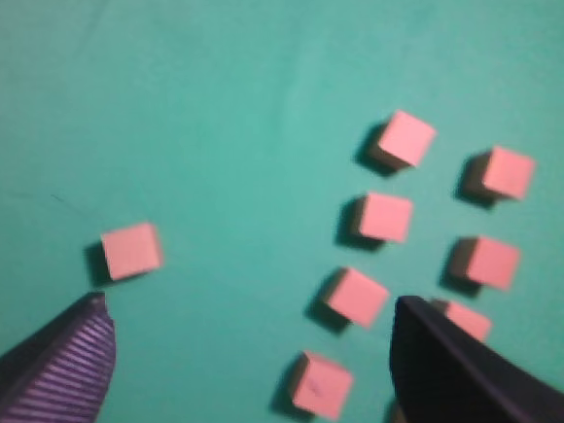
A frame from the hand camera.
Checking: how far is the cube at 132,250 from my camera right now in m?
It's about 0.312 metres away.
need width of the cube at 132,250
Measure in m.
roughly 0.034 metres
